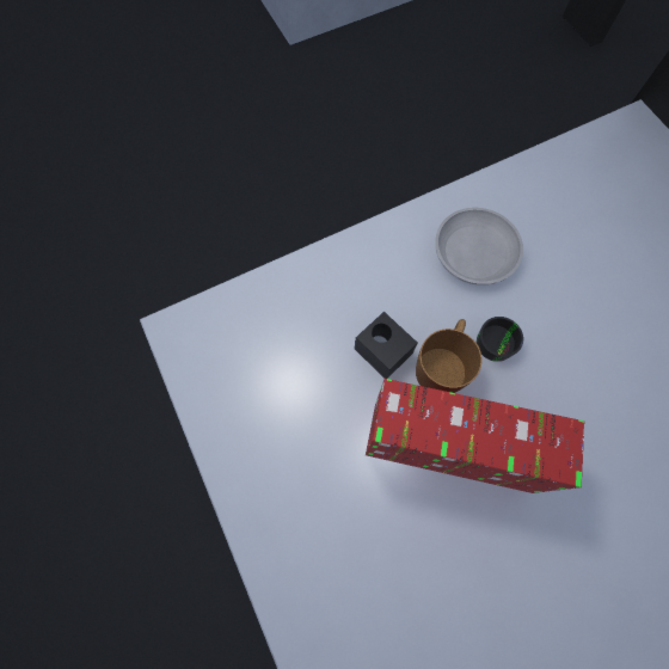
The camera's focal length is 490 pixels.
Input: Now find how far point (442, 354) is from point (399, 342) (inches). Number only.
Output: 3.0
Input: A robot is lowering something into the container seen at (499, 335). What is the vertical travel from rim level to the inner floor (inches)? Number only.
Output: 0.9
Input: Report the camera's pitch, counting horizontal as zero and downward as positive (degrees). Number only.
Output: 70
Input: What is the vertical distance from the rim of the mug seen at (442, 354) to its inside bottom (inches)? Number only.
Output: 2.4
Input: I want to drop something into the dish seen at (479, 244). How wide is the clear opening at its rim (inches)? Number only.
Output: 4.7
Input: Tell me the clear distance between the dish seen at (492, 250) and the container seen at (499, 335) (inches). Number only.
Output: 2.0
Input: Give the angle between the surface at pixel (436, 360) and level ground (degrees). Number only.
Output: 0
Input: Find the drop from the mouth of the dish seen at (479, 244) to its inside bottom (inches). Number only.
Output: 0.8
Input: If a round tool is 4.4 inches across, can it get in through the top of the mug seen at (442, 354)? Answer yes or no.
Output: No
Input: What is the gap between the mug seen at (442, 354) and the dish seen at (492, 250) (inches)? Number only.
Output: 2.7
